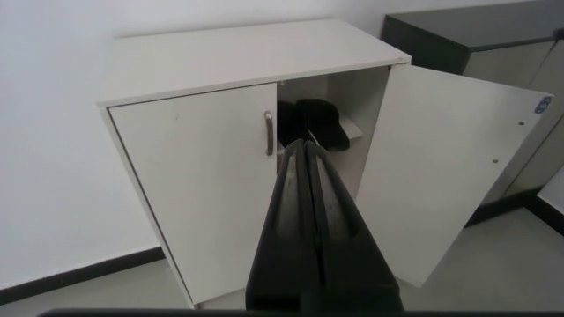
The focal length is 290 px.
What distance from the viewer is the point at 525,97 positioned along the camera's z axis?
0.429m

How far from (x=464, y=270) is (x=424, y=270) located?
1.238 ft

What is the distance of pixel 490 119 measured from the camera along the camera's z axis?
47.1 cm

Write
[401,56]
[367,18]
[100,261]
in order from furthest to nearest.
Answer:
[100,261] > [367,18] > [401,56]

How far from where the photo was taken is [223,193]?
0.528m

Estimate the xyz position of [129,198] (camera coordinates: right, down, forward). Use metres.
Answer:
(-0.424, 0.103, 0.802)

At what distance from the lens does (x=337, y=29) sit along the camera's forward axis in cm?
60.1

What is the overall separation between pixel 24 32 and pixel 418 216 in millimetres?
871

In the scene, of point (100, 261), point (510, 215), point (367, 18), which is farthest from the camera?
point (510, 215)

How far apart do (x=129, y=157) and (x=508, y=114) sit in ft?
1.900

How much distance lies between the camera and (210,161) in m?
0.471

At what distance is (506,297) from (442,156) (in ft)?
2.504

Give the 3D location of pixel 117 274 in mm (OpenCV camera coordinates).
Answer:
(-546, 374, 951)

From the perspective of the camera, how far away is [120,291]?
914 mm

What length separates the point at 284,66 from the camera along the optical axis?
0.443m

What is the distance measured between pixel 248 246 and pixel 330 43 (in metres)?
0.467

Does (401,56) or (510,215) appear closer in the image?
(401,56)

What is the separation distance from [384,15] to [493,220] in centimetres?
96.6

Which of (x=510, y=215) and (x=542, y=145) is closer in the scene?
(x=542, y=145)

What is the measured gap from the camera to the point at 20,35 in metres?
0.513

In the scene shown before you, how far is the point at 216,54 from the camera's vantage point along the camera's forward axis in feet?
1.577

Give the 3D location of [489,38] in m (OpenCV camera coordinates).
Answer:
(0.417, -0.249, 0.578)
